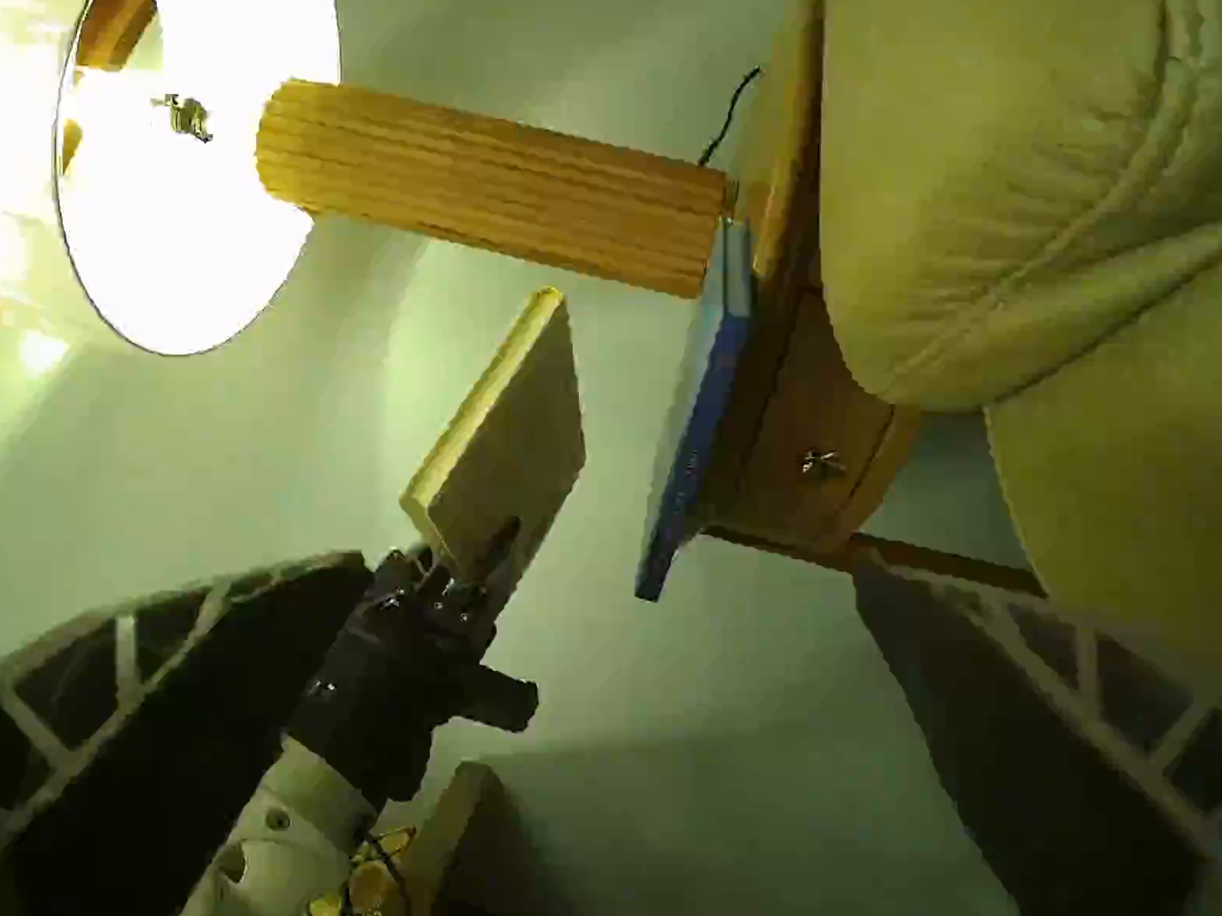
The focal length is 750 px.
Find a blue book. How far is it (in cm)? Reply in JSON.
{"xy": [716, 339], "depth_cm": 37.7}
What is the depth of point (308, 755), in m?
0.295
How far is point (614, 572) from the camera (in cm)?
94.0
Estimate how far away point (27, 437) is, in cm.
95.4
